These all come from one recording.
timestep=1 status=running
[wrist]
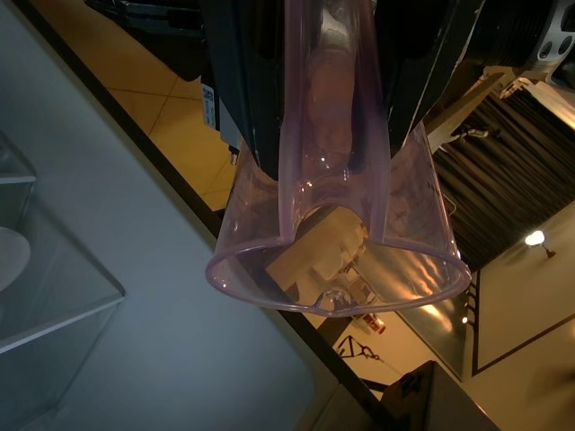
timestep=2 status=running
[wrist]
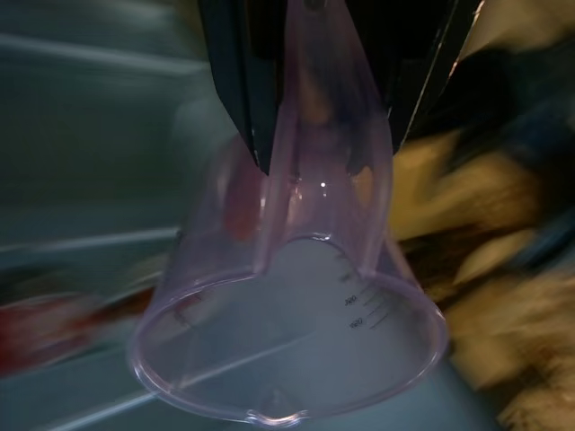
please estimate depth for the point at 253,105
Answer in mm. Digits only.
72
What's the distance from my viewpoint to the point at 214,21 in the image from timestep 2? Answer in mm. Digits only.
60
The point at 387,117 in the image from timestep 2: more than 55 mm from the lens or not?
yep
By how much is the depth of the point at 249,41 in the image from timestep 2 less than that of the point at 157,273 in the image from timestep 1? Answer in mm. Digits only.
273
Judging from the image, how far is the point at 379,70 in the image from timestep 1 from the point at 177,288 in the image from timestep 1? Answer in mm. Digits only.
296
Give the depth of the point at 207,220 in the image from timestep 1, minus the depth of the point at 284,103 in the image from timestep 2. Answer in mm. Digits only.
242
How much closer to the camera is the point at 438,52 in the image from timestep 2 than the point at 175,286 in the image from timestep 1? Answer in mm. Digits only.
264
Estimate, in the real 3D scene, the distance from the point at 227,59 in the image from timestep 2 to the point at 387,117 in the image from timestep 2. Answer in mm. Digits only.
35
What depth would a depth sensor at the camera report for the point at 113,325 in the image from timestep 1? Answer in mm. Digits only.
377
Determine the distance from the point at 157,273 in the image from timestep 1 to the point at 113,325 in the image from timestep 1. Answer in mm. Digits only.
98
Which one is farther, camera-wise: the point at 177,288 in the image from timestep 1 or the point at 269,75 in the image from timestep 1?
point at 177,288 in the image from timestep 1
